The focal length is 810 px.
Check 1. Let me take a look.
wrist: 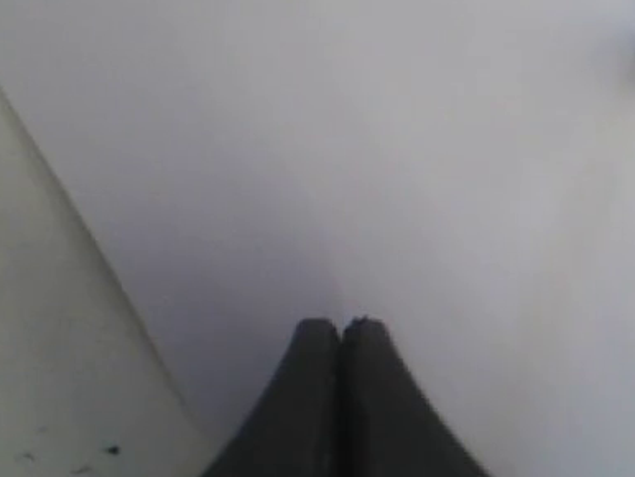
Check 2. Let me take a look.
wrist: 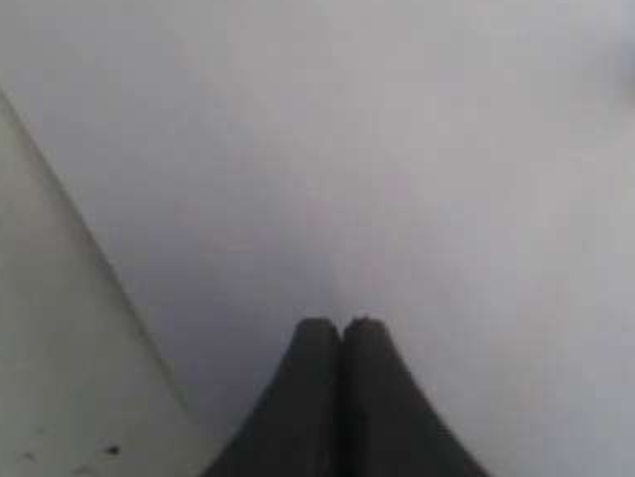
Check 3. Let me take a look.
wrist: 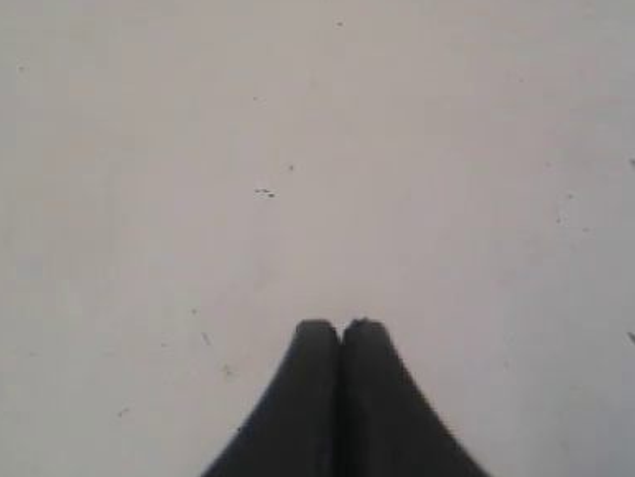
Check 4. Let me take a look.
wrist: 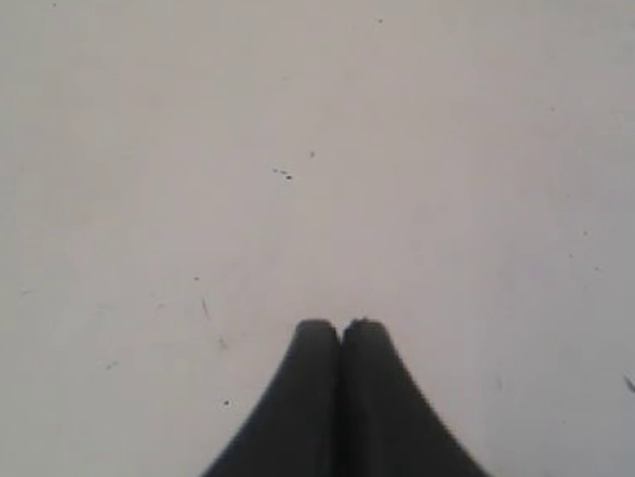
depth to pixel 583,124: 33.5cm
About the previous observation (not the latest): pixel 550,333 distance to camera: 25.7cm
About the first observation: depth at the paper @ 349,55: 15.3cm
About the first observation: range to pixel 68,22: 13.1cm
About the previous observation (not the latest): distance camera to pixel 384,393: 9.5cm
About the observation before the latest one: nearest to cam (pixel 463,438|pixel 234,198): pixel 463,438
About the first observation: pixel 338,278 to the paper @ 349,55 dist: 4.4cm
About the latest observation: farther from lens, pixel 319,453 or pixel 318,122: pixel 318,122
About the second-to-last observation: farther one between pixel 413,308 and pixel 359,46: pixel 359,46
